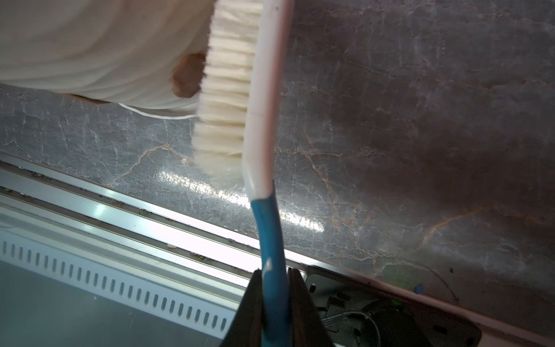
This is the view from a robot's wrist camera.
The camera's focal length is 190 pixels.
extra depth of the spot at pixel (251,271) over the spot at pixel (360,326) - 3.7 centimeters.
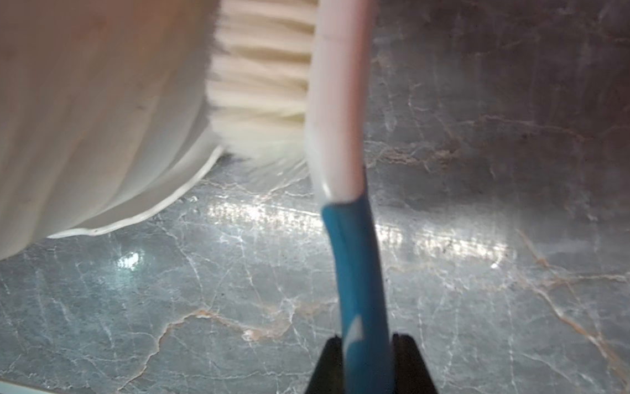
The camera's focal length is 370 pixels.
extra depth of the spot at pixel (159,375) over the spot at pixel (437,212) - 6.8 centimeters.
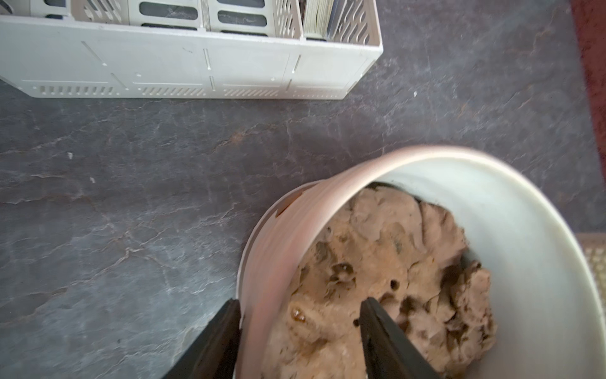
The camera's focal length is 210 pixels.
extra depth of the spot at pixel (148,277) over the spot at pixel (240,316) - 11.1 centimeters.
